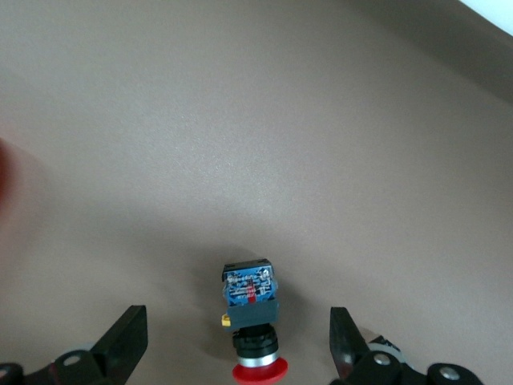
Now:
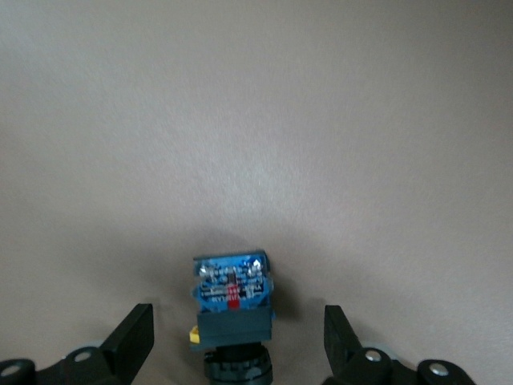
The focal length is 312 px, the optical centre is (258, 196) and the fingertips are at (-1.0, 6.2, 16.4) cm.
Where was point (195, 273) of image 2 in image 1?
[224, 279]
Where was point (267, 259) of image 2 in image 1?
[272, 267]
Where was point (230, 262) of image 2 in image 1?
[248, 272]
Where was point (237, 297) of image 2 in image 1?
[254, 294]
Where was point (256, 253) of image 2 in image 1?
[265, 265]
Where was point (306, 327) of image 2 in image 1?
[298, 311]
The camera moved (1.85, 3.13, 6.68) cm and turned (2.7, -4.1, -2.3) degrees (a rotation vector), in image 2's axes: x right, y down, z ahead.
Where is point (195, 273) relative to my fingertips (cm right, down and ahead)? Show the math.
Same point in image 1: (224, 279)
Lens distortion: small
With the camera's turn undone = (224, 279) rotated by (-2.7, 4.1, 2.3) degrees = (243, 293)
Disparity in x = 243 − 195 = 48 px
Pixels from centre = 243 − 258 = -15 px
Depth = (focal length × move right − pixels from centre × move ahead) / disparity = (312 × 1.85 − (-15) × 6.68) / 48 = (577.2 − (-100.2)) / 48 = 677.4 / 48 = 14.1 cm
Right of the camera = (x − centre x) × depth / focal length = (195 − 258) × 14.1 / 312 = -2.8 cm
Down from the camera = (y − centre y) × depth / focal length = (273 − 196) × 14.1 / 312 = 3.5 cm
From the fingertips = (right, down, depth) − fingertips = (-2.8, 3.5, 14.1) − (-1.0, 6.2, 16.4) = (-1.8, -2.7, -2.3) cm
Between the fingers? no
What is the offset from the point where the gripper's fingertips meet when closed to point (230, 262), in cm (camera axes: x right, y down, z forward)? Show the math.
Same point in image 1: (248, 272)
Lens distortion: small
With the camera's turn undone = (248, 272) rotated by (-2.7, 4.1, 2.3) degrees = (267, 288)
Disparity in x = 267 − 230 = 37 px
Pixels from centre = 267 − 258 = 9 px
Depth = (focal length × move right − pixels from centre × move ahead) / disparity = (312 × 1.85 − 9 × 6.68) / 37 = (577.2 − 60.12) / 37 = 517.08 / 37 = 14.0 cm
Right of the camera = (x − centre x) × depth / focal length = (230 − 258) × 14.0 / 312 = -1.3 cm
Down from the camera = (y − centre y) × depth / focal length = (262 − 196) × 14.0 / 312 = 3.0 cm
From the fingertips = (right, down, depth) − fingertips = (-1.3, 3.0, 14.0) − (-1.0, 6.2, 16.4) = (-0.3, -3.2, -2.4) cm
Between the fingers? no
